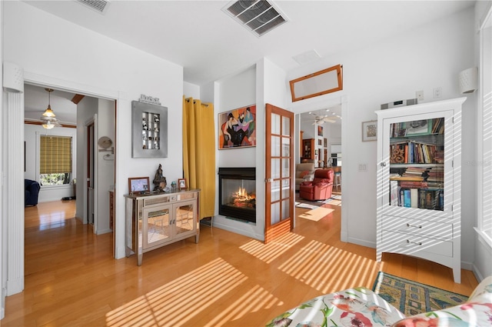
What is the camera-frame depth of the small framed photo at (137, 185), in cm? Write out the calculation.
Opposite edges: (128, 185), (149, 185)
Physical size parallel to the image plane ~ 29.9 cm
Size in the image = 149 - 128 = 21 px
Focal length ~ 210 px
Distance = focal length * physical size / size in the image = 210 * 29.9 / 21 = 299.0 cm
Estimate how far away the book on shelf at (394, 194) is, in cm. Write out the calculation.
Opposite edges: (394, 180), (393, 205)
Physical size parallel to the image plane ~ 30.3 cm
Size in the image = sqrt((394 - 393)**2 + (205 - 180)**2) = 25 px
Distance = focal length * physical size / size in the image = 210 * 30.3 / 25 = 254.5 cm
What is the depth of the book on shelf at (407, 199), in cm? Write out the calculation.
Opposite edges: (407, 189), (407, 207)
Physical size parallel to the image plane ~ 21.1 cm
Size in the image = 207 - 189 = 18 px
Distance = focal length * physical size / size in the image = 210 * 21.1 / 18 = 246.2 cm
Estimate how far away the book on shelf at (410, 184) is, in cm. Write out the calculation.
Opposite edges: (398, 184), (427, 185)
Physical size parallel to the image plane ~ 34.1 cm
Size in the image = sqrt((427 - 398)**2 + (185 - 184)**2) = 29 px
Distance = focal length * physical size / size in the image = 210 * 34.1 / 29 = 246.9 cm
